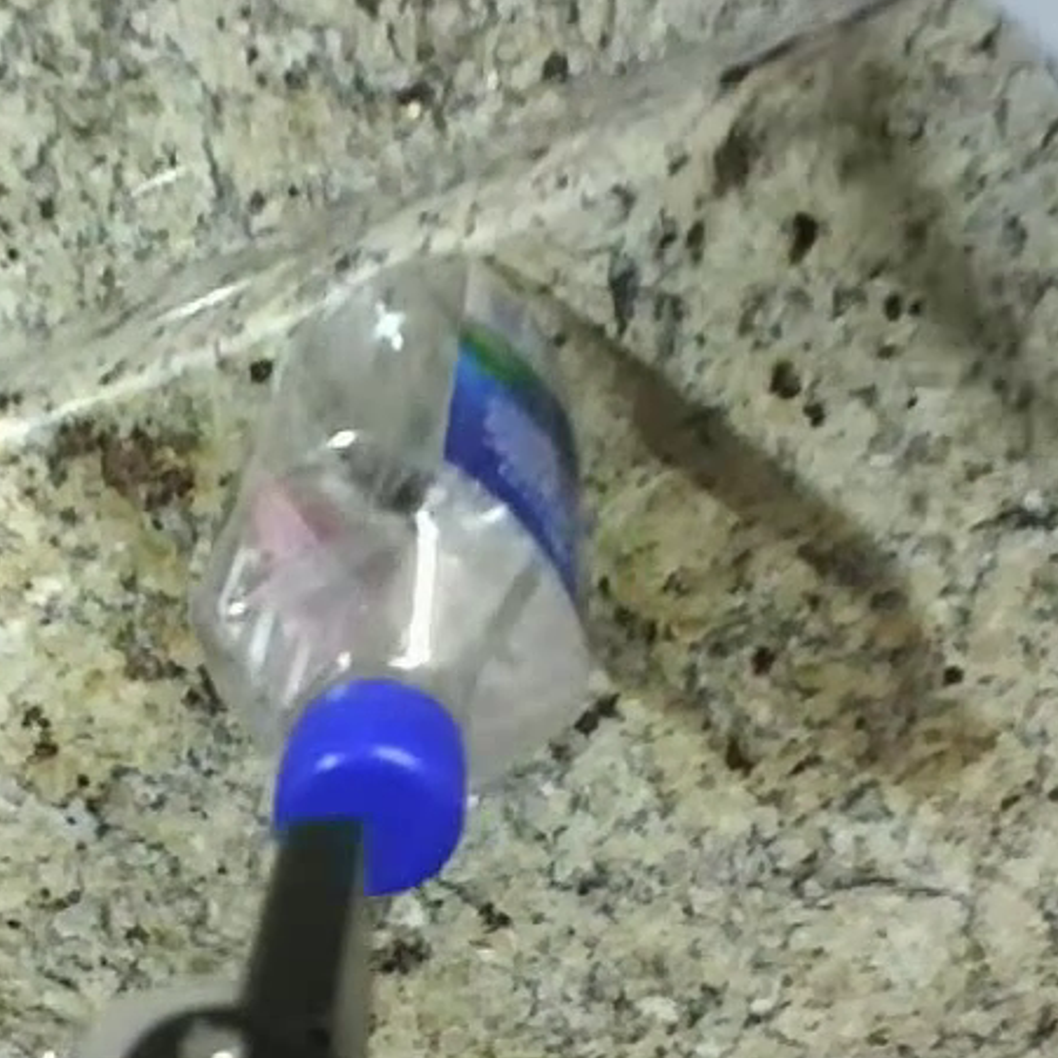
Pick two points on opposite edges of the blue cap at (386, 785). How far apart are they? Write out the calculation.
Real size ≈ 3.1 cm
Endpoints: (296, 725), (460, 834)
Size in the image = √((460 − 296)² + (834 − 725)²) = 197 px
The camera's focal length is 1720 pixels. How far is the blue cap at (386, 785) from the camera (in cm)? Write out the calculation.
Depth = focal length × real size ÷ size in the image = 1720 × 3.1 ÷ 197 = 27.1 cm
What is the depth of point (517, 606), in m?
0.297
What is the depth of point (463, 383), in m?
0.327
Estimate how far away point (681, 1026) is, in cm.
52.8
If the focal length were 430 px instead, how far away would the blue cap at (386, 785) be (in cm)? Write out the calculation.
Depth = focal length × real size ÷ size in the image = 430 × 3.1 ÷ 197 = 6.8 cm
